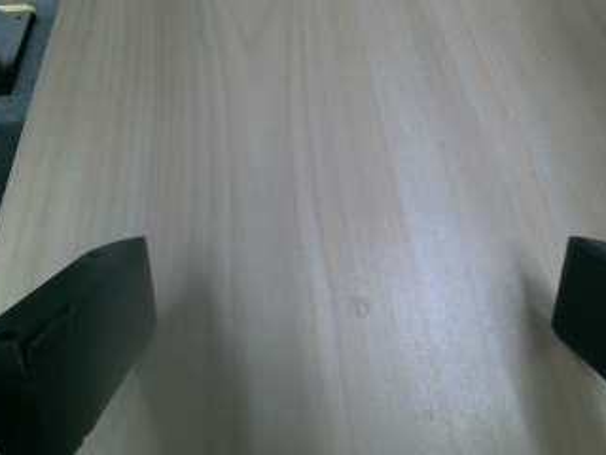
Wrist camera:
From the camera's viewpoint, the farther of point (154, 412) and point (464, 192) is point (464, 192).
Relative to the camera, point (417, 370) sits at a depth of 9.0 centimetres.
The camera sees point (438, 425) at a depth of 8.4 centimetres.
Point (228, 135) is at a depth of 12.1 centimetres.
